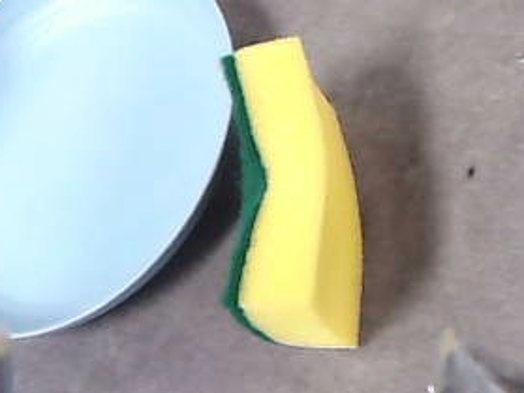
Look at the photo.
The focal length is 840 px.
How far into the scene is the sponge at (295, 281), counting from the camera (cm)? About 27.0 cm.
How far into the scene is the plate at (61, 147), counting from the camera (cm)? About 42.8 cm.
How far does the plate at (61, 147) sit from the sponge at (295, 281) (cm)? About 19.7 cm.
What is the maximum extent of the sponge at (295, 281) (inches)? About 4.3 in.
